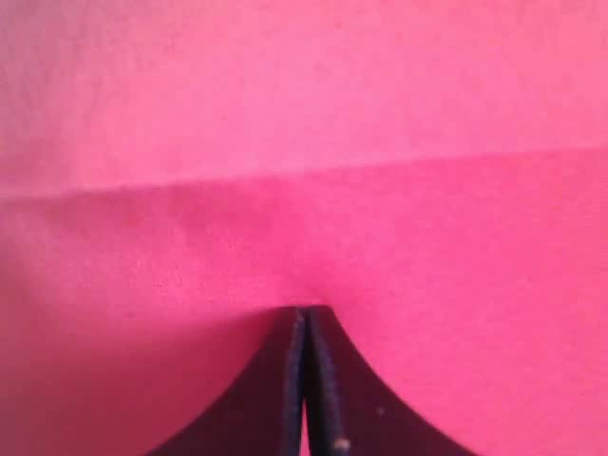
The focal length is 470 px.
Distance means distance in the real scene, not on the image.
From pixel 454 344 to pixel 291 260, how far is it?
1.90 inches

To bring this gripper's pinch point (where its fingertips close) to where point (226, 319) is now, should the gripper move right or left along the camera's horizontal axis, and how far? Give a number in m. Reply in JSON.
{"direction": "left", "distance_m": 0.020}

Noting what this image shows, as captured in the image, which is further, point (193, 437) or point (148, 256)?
point (148, 256)

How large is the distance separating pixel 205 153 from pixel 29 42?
4.0 centimetres

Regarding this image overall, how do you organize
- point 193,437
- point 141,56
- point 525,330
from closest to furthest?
point 193,437, point 141,56, point 525,330

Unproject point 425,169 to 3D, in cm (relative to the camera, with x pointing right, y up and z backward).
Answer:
(2.9, 0.9, -10.8)

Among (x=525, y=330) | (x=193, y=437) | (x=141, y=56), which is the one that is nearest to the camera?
(x=193, y=437)

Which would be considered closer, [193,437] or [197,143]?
[193,437]

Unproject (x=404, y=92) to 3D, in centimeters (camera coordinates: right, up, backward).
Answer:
(2.3, 2.6, -10.3)

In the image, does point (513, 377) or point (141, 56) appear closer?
point (141, 56)

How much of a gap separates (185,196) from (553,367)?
105 mm

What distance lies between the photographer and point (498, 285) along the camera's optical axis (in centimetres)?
11.8

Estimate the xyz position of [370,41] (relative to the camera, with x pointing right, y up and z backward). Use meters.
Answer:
(0.015, 0.036, -0.099)

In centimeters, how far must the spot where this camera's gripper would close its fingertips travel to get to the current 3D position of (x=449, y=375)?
3.9

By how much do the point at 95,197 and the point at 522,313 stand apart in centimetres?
10.7

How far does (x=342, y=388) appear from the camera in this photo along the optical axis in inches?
3.11

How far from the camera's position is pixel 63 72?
0.096 m

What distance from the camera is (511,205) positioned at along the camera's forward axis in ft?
0.369

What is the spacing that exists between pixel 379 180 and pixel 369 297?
30 mm

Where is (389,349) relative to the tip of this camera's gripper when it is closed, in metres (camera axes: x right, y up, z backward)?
(0.021, -0.002, 0.000)

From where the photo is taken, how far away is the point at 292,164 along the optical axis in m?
0.106

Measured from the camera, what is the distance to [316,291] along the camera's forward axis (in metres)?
0.115

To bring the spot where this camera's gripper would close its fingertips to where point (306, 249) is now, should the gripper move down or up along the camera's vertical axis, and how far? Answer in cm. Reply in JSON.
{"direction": "up", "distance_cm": 2.4}

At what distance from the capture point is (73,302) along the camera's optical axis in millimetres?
111

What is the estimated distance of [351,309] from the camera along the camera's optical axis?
0.382 feet

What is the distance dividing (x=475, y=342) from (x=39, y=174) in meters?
0.111

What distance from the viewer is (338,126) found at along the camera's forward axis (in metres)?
0.104
